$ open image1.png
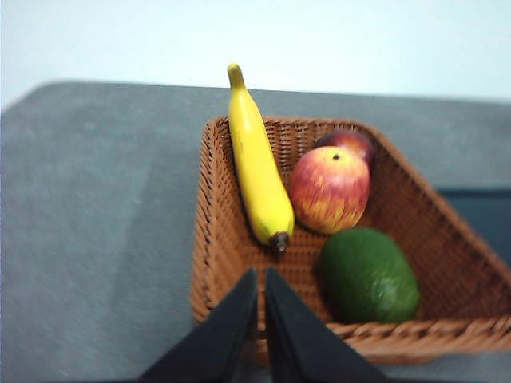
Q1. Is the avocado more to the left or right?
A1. right

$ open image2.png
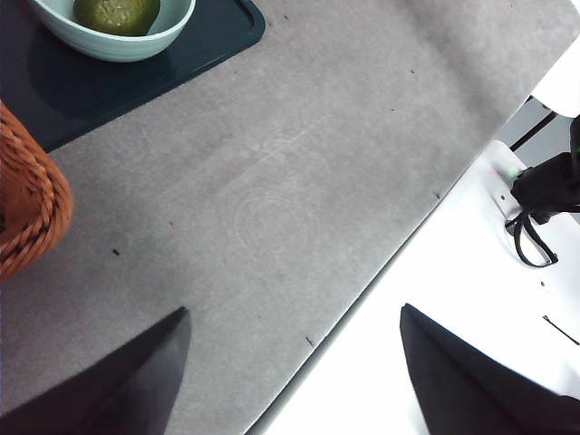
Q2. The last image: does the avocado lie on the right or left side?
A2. left

